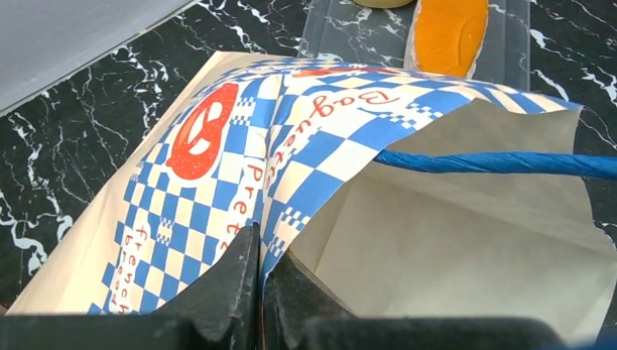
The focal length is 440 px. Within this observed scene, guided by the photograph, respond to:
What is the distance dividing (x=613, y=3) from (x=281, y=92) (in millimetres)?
552

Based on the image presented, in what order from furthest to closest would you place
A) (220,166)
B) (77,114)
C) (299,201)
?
(77,114)
(220,166)
(299,201)

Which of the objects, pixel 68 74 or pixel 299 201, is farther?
pixel 68 74

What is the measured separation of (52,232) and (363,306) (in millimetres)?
326

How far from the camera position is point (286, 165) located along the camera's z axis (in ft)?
0.41

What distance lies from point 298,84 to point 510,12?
48.1cm

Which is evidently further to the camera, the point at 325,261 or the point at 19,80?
the point at 19,80

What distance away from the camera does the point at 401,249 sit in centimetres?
36.6

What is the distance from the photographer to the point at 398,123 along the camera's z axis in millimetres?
117

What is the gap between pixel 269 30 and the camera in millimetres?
536

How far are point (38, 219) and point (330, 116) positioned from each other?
0.44m

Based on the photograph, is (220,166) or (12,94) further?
(12,94)

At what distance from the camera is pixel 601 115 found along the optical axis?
1.568 ft

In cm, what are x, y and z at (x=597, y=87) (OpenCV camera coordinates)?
(30.5, -9.3, 49.2)

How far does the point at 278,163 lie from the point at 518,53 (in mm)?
470

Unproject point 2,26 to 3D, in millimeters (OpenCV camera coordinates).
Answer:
(-338, -165, 450)

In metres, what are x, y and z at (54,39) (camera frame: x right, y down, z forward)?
(-0.305, -0.163, 0.497)

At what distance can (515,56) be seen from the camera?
0.51m

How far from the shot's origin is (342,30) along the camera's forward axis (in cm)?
53.2

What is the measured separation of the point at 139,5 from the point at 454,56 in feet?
1.25

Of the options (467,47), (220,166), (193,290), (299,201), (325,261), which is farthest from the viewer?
(467,47)

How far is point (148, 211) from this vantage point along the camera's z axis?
6.78 inches

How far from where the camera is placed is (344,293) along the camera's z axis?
379 mm
